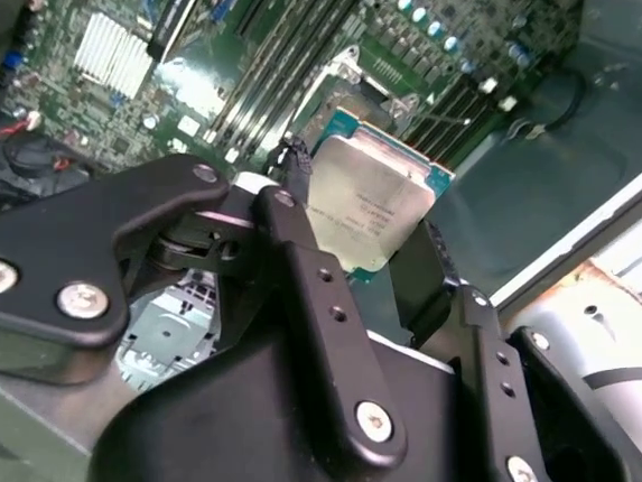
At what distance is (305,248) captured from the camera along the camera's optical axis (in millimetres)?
94

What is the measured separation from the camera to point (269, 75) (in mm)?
311

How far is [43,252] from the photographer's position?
0.067m

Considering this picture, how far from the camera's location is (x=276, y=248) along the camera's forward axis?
9.6 cm

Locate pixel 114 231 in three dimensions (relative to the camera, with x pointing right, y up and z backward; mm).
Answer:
(-36, 2, -78)

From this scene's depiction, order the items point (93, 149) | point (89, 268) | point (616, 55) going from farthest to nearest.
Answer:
point (93, 149)
point (616, 55)
point (89, 268)

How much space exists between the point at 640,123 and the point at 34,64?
1.246 ft

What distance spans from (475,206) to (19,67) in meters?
0.338

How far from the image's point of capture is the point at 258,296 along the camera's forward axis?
0.097 meters

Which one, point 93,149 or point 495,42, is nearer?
point 495,42

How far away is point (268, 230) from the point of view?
0.333 feet

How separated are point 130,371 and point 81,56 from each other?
0.244 meters

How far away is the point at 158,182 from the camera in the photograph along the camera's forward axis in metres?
0.096

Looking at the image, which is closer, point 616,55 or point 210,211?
point 210,211

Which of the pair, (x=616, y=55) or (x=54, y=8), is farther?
(x=54, y=8)

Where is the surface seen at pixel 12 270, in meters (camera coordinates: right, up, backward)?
(-0.043, -0.004, -0.062)

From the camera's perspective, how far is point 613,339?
0.393 m

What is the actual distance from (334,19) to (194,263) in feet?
0.796

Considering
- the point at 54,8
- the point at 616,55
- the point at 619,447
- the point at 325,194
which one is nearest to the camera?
the point at 619,447

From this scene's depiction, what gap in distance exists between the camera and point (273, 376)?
72 millimetres

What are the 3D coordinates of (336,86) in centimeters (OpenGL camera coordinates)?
(1.1, 11.0, -31.6)

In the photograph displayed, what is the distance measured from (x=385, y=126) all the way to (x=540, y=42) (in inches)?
4.65

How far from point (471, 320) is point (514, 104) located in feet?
0.865
